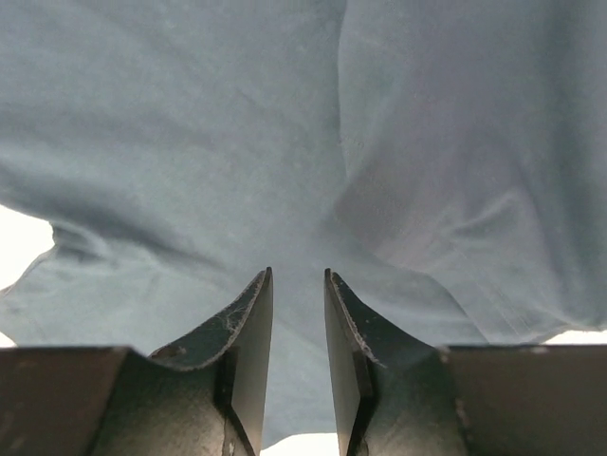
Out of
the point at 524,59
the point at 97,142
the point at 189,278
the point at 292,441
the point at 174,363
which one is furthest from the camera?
the point at 292,441

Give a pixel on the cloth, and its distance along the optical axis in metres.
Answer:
(285,123), 0.169 metres

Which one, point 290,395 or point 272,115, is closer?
point 272,115

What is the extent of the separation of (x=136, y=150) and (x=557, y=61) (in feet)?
0.622

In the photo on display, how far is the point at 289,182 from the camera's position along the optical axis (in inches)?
7.17

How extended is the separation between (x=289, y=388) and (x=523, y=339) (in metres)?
0.150

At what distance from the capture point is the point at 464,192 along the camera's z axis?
0.590 feet

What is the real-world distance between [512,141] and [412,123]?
0.047 m

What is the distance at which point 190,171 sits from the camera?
0.593 ft

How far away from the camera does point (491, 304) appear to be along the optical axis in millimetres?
210

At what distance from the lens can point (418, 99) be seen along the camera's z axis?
6.35 inches

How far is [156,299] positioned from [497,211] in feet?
0.635

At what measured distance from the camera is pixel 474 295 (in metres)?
0.208

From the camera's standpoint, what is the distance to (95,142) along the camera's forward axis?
0.175 m

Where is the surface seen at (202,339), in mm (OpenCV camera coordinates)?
(-22, 25, 82)

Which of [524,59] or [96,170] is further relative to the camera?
[96,170]

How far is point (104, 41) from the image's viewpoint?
0.508ft

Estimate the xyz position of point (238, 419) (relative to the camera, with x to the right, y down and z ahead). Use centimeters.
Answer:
(-1.2, 3.6, 7.0)
